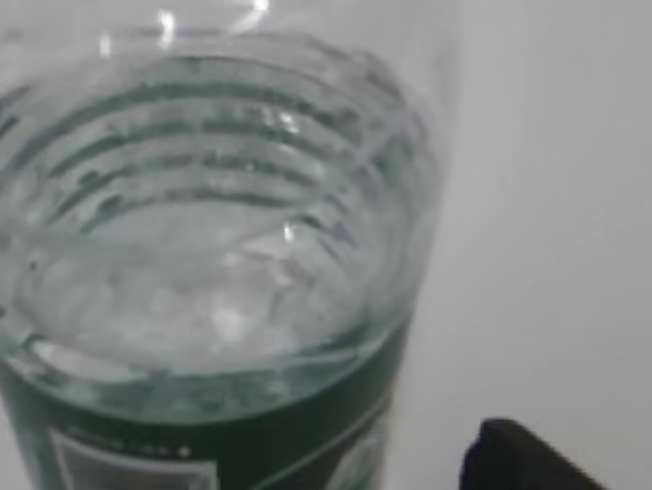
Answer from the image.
<question>how far do I still have to push forward to be even with the bottle at column 186, row 272
Use cm. Reply in plain English.</question>
<answer>The remaining forward travel before the fingers are even with the bottle at column 186, row 272 is 10.4 centimeters.</answer>
